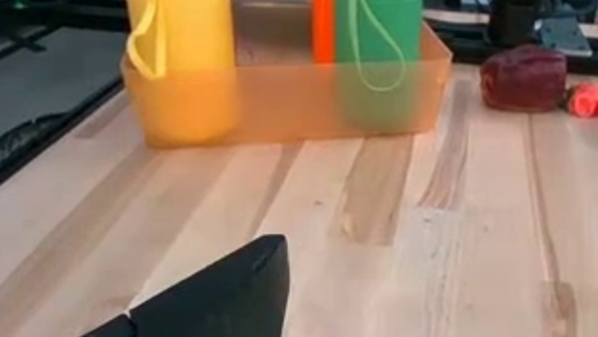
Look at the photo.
[request] Give me the range from the camera to the spot at <178, 309>.
[reply] 8.0 cm
[request] Which is closer to where the photo was taken from, the spot at <231, 84> or the spot at <65, 50>?
[reply] The spot at <231, 84>
[request] checking depth order, the spot at <528, 147> or the spot at <263, 263> nearer the camera?
[reply] The spot at <263, 263>
[request] how far is the spot at <65, 50> from the spot at <178, 309> in real life
[reply] 335.3 cm
[request] Let me know the depth of the spot at <288, 162>.
[reply] 48.4 cm
[request] Say the depth of the spot at <518, 181>.
[reply] 44.7 cm
[request] Can you estimate how far the spot at <518, 181> is from the spot at <288, 162>?
[reply] 17.6 cm
